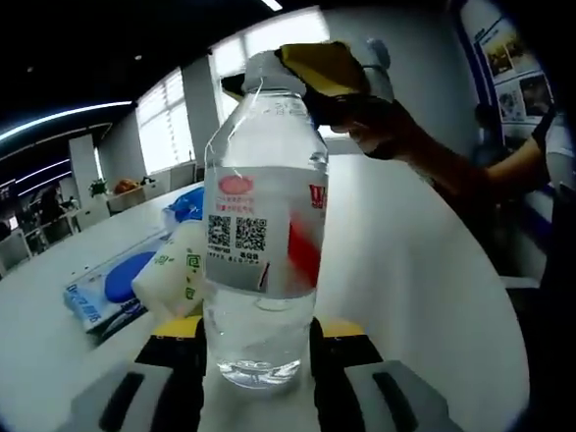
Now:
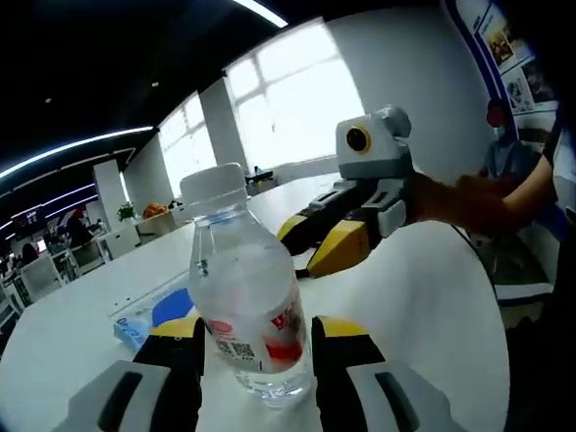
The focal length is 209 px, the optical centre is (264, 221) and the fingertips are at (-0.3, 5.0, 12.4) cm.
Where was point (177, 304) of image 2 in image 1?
[132, 268]
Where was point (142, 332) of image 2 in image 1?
[92, 301]
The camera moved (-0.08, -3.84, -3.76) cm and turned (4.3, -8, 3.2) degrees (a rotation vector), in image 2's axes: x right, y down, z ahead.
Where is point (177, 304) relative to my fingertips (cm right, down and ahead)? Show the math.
In image 1: (132, 268)
Lens distortion: too large to triangulate
Estimated depth ≈ 27.6 cm
Right of the camera ≈ -13.1 cm
Down from the camera ≈ 12.5 cm
From the fingertips = (right, down, depth) − fingertips = (-13.1, 12.5, 27.6) − (-0.3, 5.0, 12.4) = (-12.8, 7.5, 15.2) cm
Between the fingers? no
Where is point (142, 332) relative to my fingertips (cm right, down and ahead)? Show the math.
In image 1: (92, 301)
Lens distortion: too large to triangulate
Estimated depth ≈ 22.0 cm
Right of the camera ≈ -16.7 cm
Down from the camera ≈ 15.2 cm
From the fingertips = (right, down, depth) − fingertips = (-16.7, 15.2, 22.0) − (-0.3, 5.0, 12.4) = (-16.4, 10.2, 9.6) cm
Between the fingers? no
